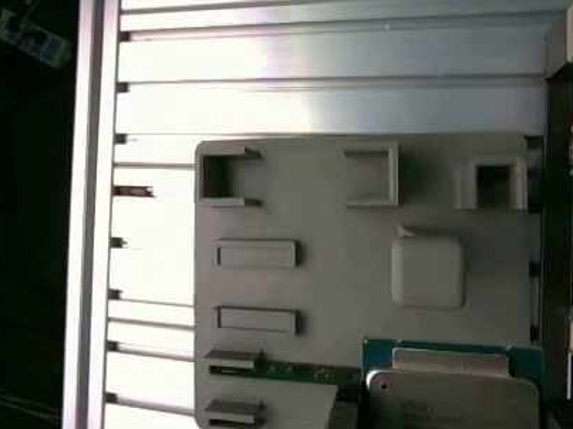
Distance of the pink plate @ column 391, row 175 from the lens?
I can't see the pink plate here.

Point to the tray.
column 336, row 225

